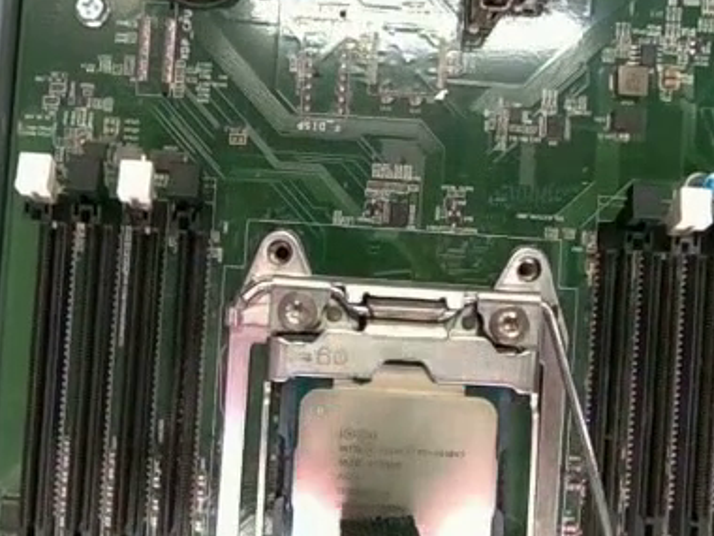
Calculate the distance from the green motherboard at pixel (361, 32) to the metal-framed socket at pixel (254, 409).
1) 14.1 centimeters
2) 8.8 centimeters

2

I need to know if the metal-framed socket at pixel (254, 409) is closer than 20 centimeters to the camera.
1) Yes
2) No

1

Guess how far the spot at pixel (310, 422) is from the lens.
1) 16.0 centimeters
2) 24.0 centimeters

1

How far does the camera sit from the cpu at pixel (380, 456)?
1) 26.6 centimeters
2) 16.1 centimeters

2

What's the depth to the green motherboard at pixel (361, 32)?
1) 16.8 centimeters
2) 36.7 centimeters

1

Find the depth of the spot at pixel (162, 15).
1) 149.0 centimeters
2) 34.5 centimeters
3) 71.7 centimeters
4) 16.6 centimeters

4

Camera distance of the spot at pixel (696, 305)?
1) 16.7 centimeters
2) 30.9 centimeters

1

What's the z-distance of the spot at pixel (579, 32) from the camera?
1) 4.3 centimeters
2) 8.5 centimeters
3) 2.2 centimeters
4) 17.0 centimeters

4

